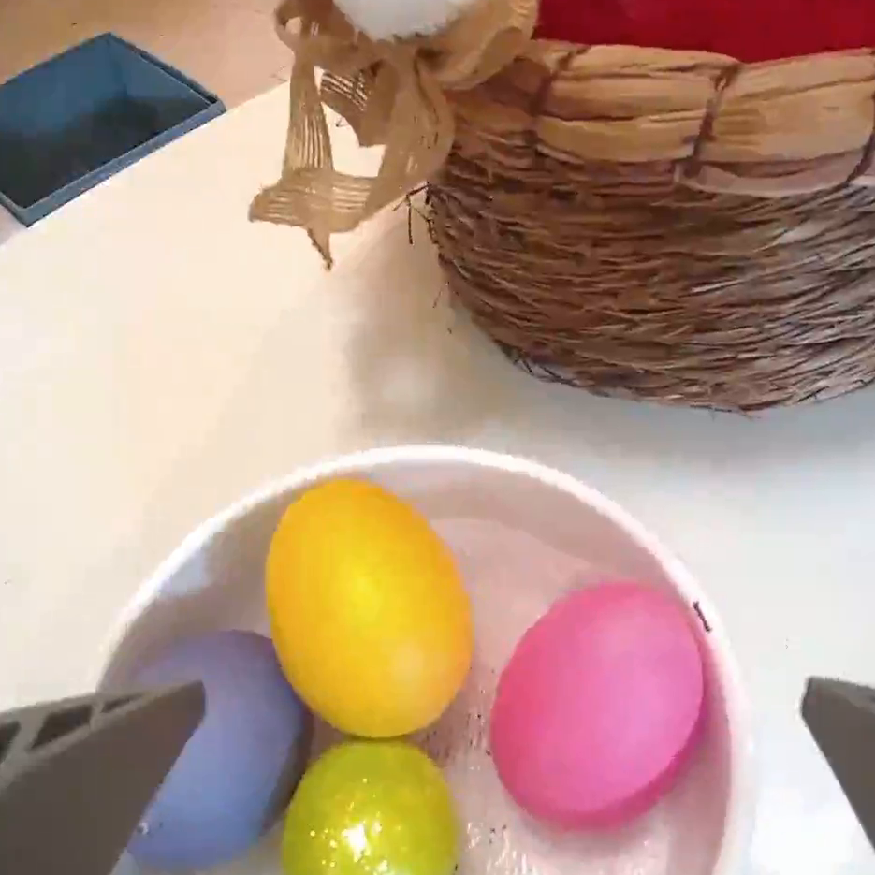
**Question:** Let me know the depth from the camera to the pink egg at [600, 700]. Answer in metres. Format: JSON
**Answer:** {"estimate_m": 0.173}

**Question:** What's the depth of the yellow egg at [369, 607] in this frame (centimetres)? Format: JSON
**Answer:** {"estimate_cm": 17.5}

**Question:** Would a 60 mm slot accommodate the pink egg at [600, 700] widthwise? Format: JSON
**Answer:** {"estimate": true}

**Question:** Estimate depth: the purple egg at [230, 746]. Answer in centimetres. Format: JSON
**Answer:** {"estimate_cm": 16.9}

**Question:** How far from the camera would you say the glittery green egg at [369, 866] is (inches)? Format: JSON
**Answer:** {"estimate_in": 6.3}

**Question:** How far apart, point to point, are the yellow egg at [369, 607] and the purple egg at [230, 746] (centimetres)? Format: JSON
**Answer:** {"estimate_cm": 3.7}

